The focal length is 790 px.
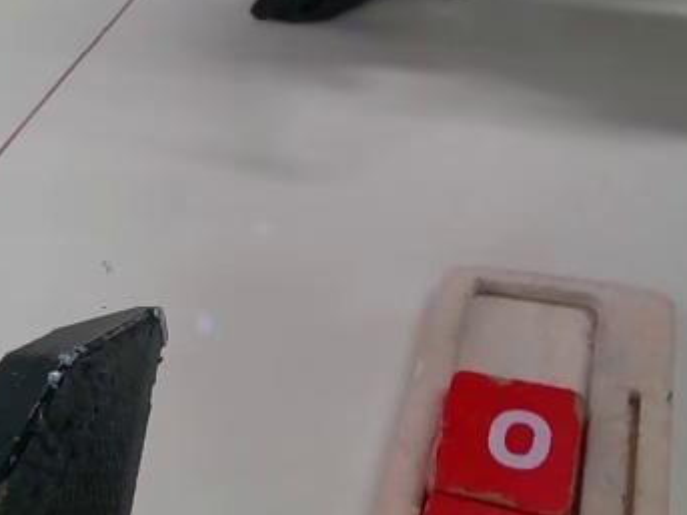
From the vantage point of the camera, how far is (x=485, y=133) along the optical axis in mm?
250

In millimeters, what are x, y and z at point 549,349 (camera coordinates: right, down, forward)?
(52, 23, 197)

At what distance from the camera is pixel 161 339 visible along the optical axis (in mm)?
105

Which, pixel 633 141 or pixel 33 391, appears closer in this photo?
pixel 33 391

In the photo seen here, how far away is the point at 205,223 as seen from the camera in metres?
0.236

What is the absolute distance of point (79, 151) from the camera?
264 millimetres

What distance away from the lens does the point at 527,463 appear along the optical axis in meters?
0.169

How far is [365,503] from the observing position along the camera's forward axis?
0.579 ft

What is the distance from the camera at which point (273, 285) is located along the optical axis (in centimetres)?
21.9

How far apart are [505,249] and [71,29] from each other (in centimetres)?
19.7

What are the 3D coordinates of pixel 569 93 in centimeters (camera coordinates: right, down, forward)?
(7.4, -5.4, 25.8)

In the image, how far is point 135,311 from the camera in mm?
99

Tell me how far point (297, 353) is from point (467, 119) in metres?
0.100

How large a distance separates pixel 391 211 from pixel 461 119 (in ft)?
0.147

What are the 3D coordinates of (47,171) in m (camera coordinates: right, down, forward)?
(-0.096, -0.028, 0.258)

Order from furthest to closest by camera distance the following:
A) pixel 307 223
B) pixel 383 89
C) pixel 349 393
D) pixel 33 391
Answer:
pixel 383 89, pixel 307 223, pixel 349 393, pixel 33 391

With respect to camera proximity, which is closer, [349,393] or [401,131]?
[349,393]

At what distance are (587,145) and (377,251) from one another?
0.076m

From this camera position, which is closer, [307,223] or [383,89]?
[307,223]

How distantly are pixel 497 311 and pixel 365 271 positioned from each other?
3.8 cm

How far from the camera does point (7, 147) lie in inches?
10.58

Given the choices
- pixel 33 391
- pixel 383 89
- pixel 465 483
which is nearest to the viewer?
pixel 33 391

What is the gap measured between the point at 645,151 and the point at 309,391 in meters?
0.128
